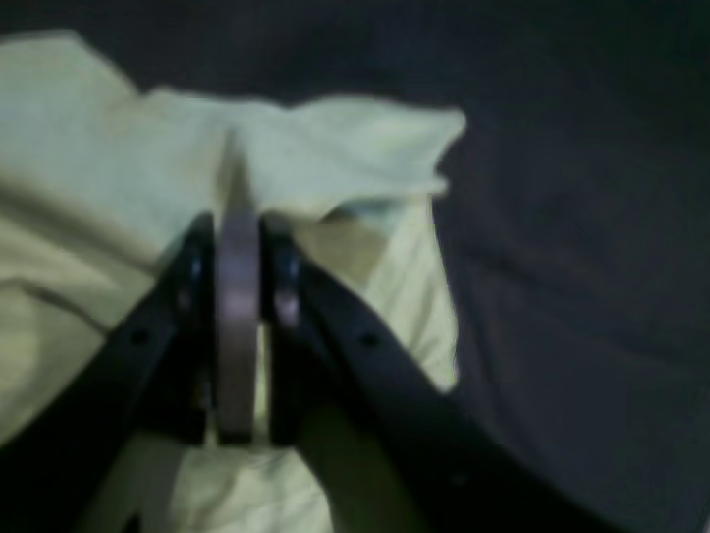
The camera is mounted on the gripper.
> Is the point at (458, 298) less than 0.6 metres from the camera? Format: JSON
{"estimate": true}
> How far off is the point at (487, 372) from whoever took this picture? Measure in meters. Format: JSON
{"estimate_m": 0.296}
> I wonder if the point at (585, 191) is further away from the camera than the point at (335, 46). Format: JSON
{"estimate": true}
